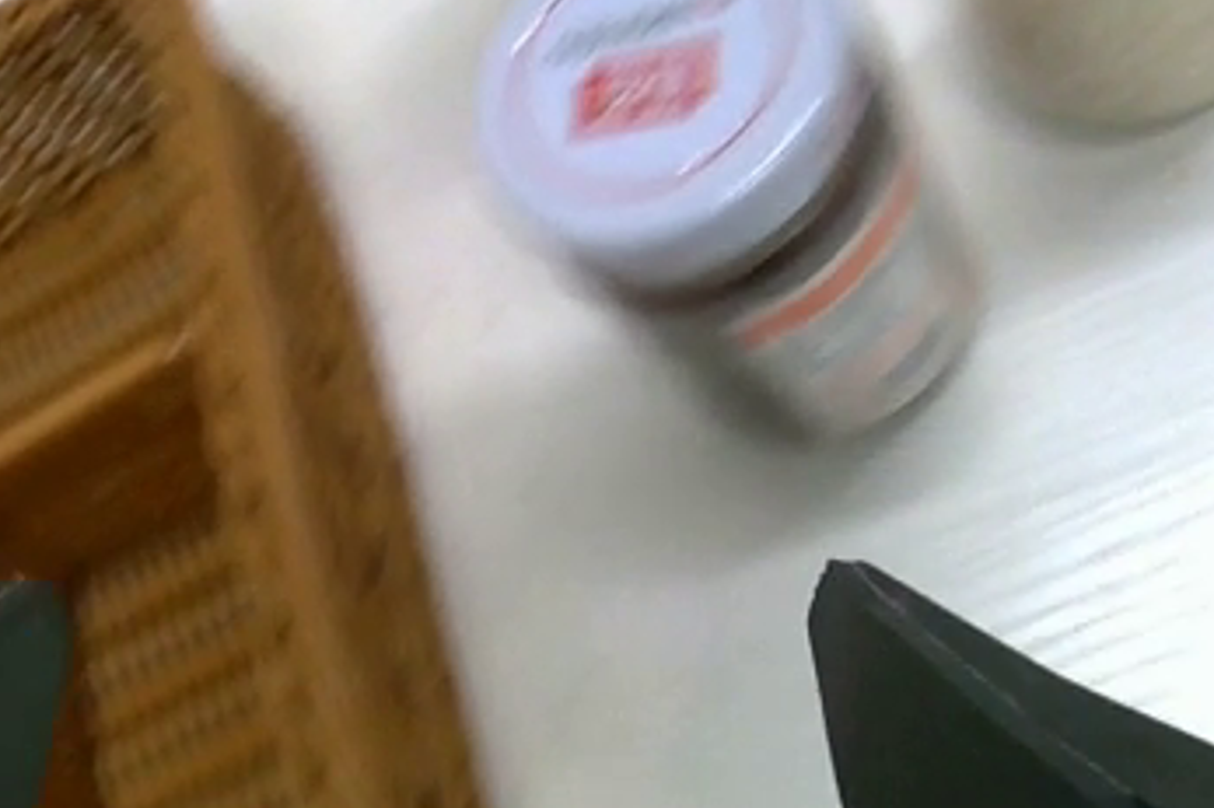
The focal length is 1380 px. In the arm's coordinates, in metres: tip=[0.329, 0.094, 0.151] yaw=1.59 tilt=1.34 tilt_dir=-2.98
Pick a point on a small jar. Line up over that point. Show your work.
Small jar: at (694, 124)
Where the gripper would land: (821, 787)
Gap right in the image ≈ 0.022 m, ignoring height (the point only appears left of the landing spot because of the viewpoint)
Gap up in the image ≈ 0.079 m
Image right, in the arm's axes = (cos(yaw), sin(yaw)) = (cos(1.59), sin(1.59)) = (-0.019, 1.000)
Image up, in the arm's axes = (-sin(yaw), cos(yaw)) = (-1.000, -0.019)
Move = gap right × image right + gap up × image up = 0.022 × (-0.019, 1.000) + 0.079 × (-1.000, -0.019) = (-0.079, 0.020) m
Goal = tip + move = (0.329, 0.094) + (-0.079, 0.020) = (0.250, 0.114) m
Length of the move = √((-0.079)² + 0.020²) = 0.081 m
Lined up before moving (within 0.02 m)? 0.081 ≥ 0.02, so no
